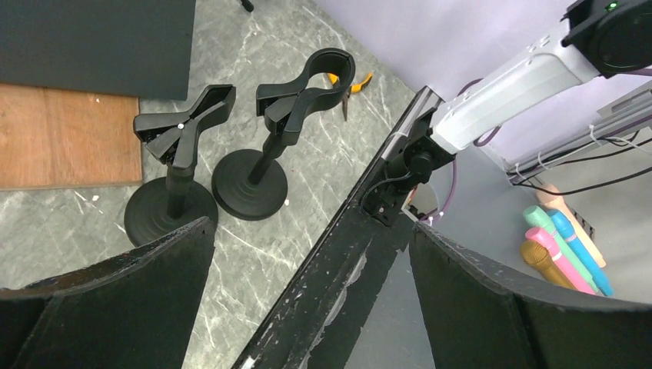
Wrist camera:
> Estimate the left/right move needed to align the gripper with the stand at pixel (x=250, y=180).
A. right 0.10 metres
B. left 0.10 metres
B.
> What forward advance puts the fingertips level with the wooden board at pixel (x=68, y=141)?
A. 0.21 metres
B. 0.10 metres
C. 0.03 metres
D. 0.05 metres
A.
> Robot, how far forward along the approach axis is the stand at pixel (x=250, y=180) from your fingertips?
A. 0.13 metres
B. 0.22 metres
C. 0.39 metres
B.
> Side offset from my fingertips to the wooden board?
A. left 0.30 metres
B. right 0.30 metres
A.
